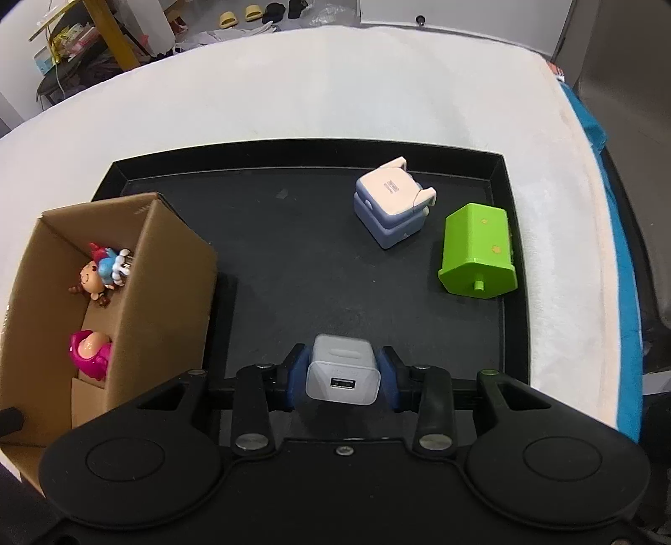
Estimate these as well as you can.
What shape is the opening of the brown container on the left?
Its opening is roughly rectangular.
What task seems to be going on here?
Picking up and sorting small objects
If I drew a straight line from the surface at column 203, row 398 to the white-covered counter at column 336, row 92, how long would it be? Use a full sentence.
The segment joining the surface at column 203, row 398 and the white-covered counter at column 336, row 92 has a length of 13.4in.
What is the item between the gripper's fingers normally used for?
It is normally used to charge devices through a USB cable.
